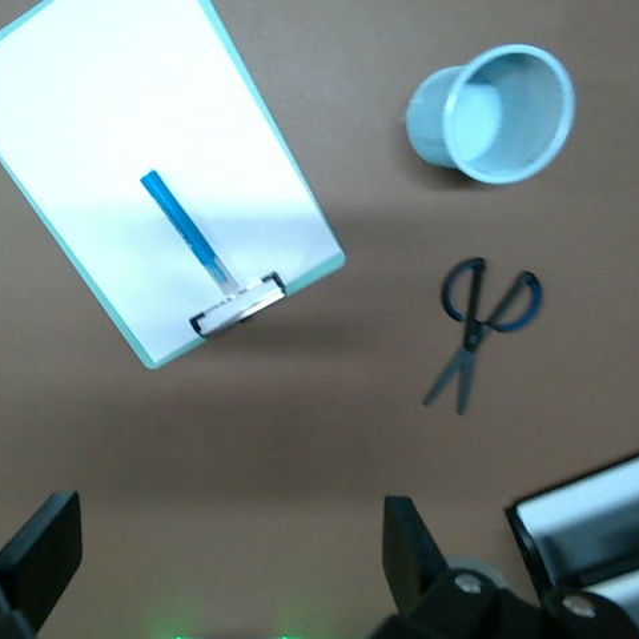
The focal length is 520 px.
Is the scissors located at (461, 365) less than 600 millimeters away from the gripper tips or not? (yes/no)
yes
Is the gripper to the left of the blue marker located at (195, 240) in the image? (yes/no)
no
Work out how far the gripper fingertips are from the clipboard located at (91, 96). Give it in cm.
39.0 centimeters
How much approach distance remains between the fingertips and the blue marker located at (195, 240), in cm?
30.9 centimeters
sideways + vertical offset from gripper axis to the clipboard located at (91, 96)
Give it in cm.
left: 13.7 centimeters; up: 21.6 centimeters
